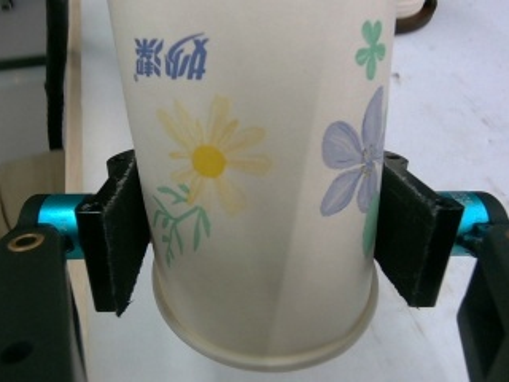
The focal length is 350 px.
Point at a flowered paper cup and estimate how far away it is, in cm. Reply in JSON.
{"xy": [255, 75], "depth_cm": 6.4}
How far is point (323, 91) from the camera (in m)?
0.066
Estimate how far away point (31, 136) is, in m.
1.196
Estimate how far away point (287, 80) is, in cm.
6.4
